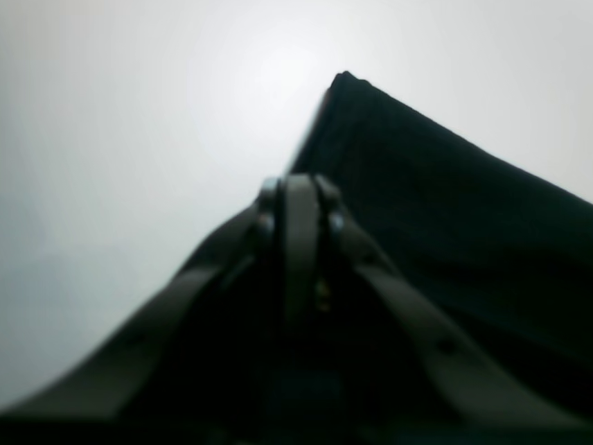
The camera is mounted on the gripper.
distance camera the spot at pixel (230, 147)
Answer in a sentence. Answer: The spot at pixel (230, 147) is at a depth of 18.1 cm.
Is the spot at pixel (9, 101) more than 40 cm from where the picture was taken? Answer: No
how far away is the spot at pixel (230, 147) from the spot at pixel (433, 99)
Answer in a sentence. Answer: From the spot at pixel (433, 99) to the spot at pixel (230, 147) it is 11.3 cm.
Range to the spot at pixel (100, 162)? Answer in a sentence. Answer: The photo places the spot at pixel (100, 162) at a depth of 16.9 cm.
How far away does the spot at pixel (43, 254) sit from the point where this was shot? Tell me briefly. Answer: The spot at pixel (43, 254) sits 16.1 cm from the camera.
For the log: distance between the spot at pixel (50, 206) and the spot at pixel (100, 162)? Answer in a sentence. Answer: Going straight from the spot at pixel (50, 206) to the spot at pixel (100, 162) covers 2.8 cm.
